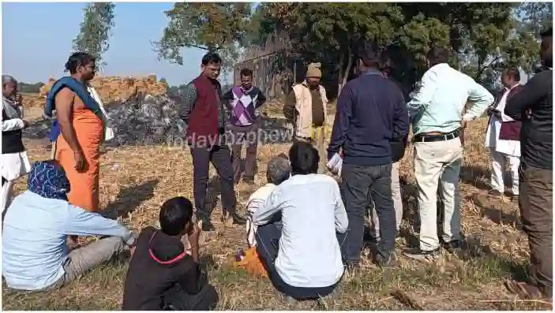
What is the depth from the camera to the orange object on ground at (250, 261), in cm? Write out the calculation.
Edge pixels: (251, 246), (265, 277)
True size across the line of sight: about 27.7 cm
Size in the image = sqrt((265 - 251)^2 + (277 - 246)^2) = 34 px
Focal length: about 510 px
Distance = focal length * true size / size in the image = 510 * 27.7 / 34 = 415.5 cm
